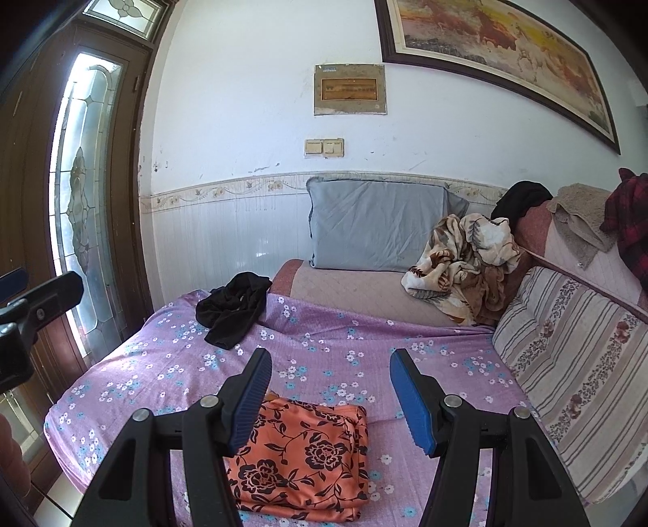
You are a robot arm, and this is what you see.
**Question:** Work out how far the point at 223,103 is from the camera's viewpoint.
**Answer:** 927mm

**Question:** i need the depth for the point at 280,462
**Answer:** 337mm

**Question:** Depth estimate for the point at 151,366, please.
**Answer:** 609mm

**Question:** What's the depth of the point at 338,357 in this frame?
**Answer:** 733mm

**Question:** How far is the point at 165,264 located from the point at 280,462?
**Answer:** 1328mm

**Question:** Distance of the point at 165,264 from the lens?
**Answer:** 1238mm

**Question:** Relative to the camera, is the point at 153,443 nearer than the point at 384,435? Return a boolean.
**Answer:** True

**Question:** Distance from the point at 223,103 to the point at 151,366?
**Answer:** 1216mm

